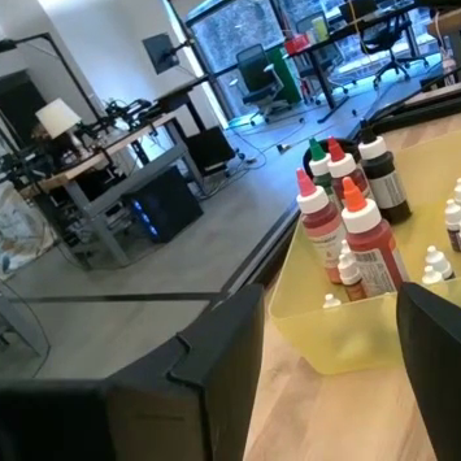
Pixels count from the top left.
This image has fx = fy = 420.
Determine the left-right offset of the small dark food coloring bottle seen at (377, 157) from the fingertips. [centimetres] Reply in plain English. To be in line with the small dark food coloring bottle seen at (377, 157), the fingertips should slide 7.4 cm right.
sideways + vertical offset from gripper axis to the yellow plastic bin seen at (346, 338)
[centimetres] Reply in plain English. The alignment correction needed for the yellow plastic bin in the gripper's frame is 2.5 cm right and 11.4 cm down.
What's the remaining forward stroke to the yellow plastic bin? [centimetres] Reply in plain English. Along the gripper's pointing direction, the yellow plastic bin lies ahead of the fingertips by 15.2 cm.
depth from camera for the small dark food coloring bottle seen at (377, 157)
[centimetres] Reply in plain English. The small dark food coloring bottle seen at (377, 157) is at a depth of 43.6 cm.
